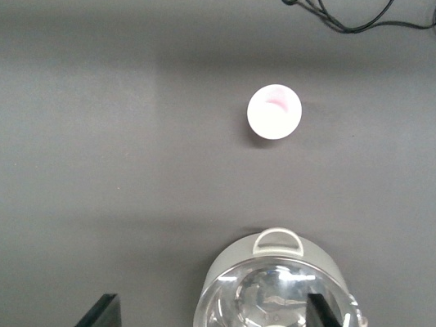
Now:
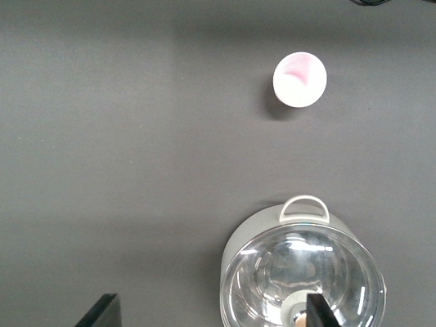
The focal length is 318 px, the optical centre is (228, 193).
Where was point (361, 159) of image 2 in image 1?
[346, 187]
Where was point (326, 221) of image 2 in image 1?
[300, 254]
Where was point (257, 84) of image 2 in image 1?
[238, 112]
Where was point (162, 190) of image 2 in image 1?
[148, 215]
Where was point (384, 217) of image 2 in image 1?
[370, 245]
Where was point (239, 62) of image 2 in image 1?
[220, 91]
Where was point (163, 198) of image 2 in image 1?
[149, 222]
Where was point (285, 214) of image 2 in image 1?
[258, 246]
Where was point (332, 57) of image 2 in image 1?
[314, 85]
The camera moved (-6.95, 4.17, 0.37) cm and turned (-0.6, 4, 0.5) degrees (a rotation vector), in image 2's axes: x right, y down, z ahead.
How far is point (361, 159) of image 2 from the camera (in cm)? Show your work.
Match in image 1: (346, 187)
Lens distortion: small
With the camera's turn undone = (346, 187) rotated by (0.6, -4, -0.5) degrees = (321, 183)
Shift in x = 321 - 361 = -40 px
Pixels from centre = 321 - 228 = 93 px
Depth = (focal length * move right - pixels from centre * move ahead) / shift = (318 * (-6.95) - 93 * 0.37) / (-40) = (-2210.1 - 34.41) / (-40) = -2244.51 / (-40) = 56.1 cm
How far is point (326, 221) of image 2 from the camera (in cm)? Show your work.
Match in image 1: (300, 254)
Lens distortion: small
With the camera's turn undone = (300, 254) rotated by (0.6, -4, -0.5) degrees = (277, 249)
Shift in x = 277 - 326 = -49 px
Pixels from centre = 277 - 228 = 49 px
Depth = (focal length * move right - pixels from centre * move ahead) / shift = (318 * (-6.95) - 49 * 0.37) / (-49) = (-2210.1 - 18.13) / (-49) = -2228.23 / (-49) = 45.5 cm
